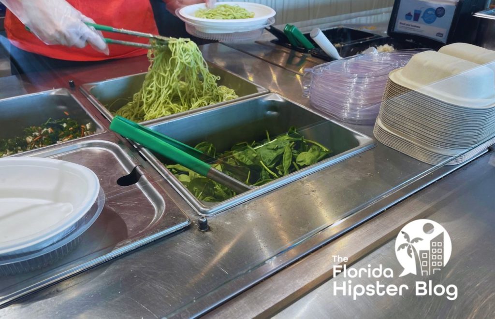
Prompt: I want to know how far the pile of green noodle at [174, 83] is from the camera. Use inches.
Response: 34.7 inches

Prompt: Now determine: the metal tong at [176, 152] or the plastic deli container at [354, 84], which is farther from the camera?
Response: the plastic deli container

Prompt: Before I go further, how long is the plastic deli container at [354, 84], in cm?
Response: 21.6 centimetres

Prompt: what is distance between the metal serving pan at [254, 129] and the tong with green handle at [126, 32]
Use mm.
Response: 296 millimetres

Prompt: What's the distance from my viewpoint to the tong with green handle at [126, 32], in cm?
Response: 86.1 centimetres

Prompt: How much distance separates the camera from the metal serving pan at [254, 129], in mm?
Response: 868 millimetres

